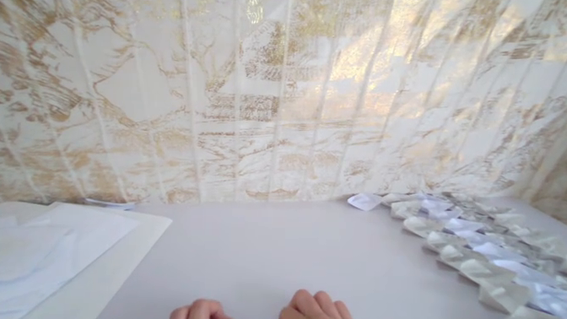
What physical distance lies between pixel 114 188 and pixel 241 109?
0.999 ft

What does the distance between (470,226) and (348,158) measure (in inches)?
11.52

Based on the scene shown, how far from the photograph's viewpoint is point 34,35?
29.8 centimetres

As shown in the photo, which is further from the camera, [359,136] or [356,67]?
[359,136]

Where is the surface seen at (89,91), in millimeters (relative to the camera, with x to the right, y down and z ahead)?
(-270, -127, 354)

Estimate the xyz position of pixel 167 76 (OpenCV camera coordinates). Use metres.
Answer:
(-0.160, -0.153, 0.347)

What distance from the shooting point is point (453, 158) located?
576 millimetres

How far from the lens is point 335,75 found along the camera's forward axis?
37.0 cm

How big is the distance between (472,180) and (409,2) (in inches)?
21.19

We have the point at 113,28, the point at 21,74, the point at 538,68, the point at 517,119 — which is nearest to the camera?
the point at 113,28

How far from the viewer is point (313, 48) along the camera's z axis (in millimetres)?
336

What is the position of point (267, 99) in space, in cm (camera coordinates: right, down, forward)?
(-2.4, -12.1, 38.6)

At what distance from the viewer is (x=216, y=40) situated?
0.319 meters

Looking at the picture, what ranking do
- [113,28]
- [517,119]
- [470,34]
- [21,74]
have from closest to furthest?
[113,28], [21,74], [470,34], [517,119]

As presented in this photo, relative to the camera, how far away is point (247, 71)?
1.150 ft

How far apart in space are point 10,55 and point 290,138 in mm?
401

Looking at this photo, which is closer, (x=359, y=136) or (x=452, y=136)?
(x=359, y=136)

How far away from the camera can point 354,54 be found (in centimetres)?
34.9

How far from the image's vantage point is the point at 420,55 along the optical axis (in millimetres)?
377

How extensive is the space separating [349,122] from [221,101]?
0.717 ft

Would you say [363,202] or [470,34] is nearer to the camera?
[470,34]

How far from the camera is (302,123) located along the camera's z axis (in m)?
0.431

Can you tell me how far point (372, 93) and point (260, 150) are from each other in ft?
0.742
